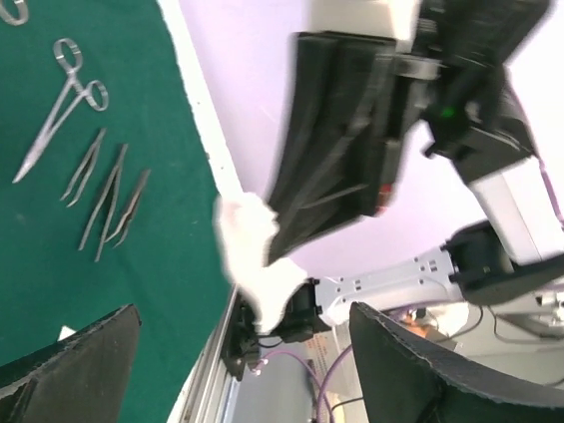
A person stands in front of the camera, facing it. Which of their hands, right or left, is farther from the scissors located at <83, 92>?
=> left
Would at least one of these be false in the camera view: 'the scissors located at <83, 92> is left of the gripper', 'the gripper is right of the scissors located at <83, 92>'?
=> no
